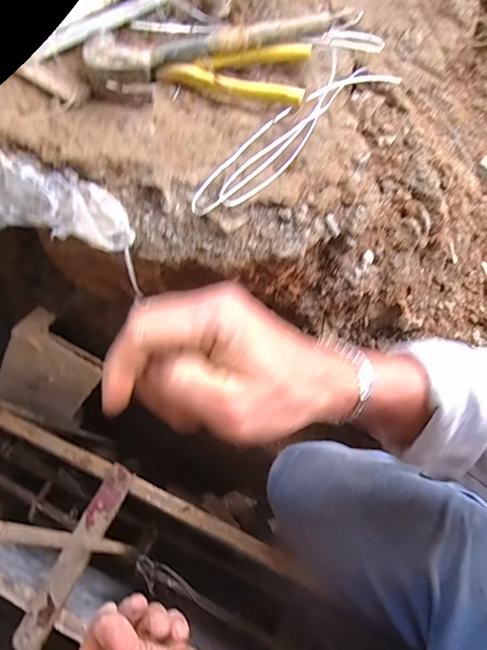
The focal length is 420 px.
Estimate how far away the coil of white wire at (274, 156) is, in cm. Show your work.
Opposite edges: (192, 197), (384, 47)
True size ≈ 24.4 cm
Size in pixels = √((384 - 192)² + (197 - 47)²) = 244 px
Distance from the camera = focal length × true size / size in pixels = 420 × 24.4 / 244 = 42.0 cm
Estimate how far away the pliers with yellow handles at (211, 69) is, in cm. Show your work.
Opposite edges: (83, 43), (309, 56)
True size ≈ 22.7 cm
Size in pixels = √((309 - 83)² + (56 - 43)²) = 226 px
Distance from the camera = focal length × true size / size in pixels = 420 × 22.7 / 226 = 42.2 cm
